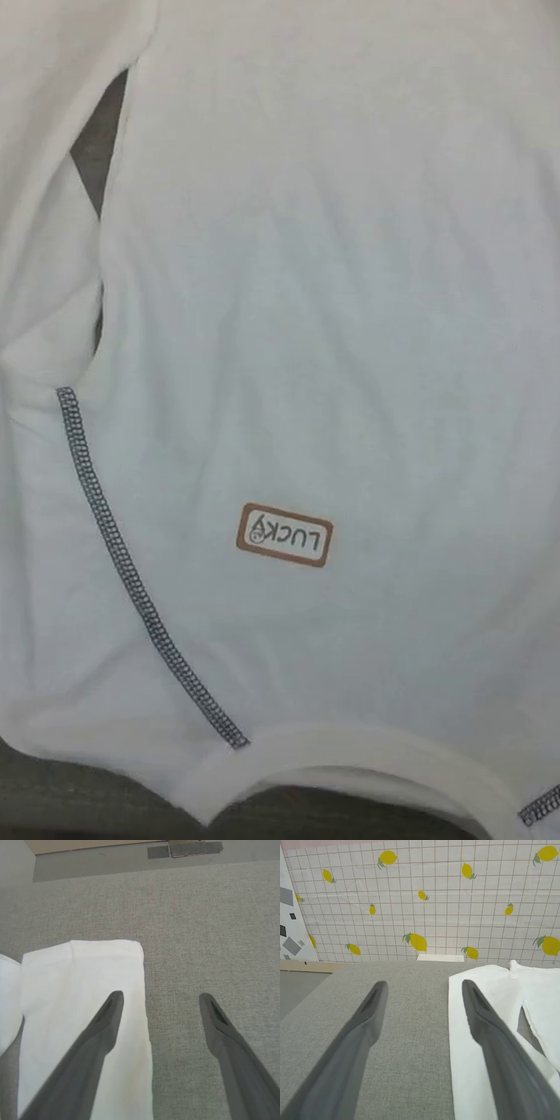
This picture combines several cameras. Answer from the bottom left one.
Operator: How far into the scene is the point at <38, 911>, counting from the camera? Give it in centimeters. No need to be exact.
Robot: 19
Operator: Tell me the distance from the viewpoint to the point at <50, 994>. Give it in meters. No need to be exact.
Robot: 0.16
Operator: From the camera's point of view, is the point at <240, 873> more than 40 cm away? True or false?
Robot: False.
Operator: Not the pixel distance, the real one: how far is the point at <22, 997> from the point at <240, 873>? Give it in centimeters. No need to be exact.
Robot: 23
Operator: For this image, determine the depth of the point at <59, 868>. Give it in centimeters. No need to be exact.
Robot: 66
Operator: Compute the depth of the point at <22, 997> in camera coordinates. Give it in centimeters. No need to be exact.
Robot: 16
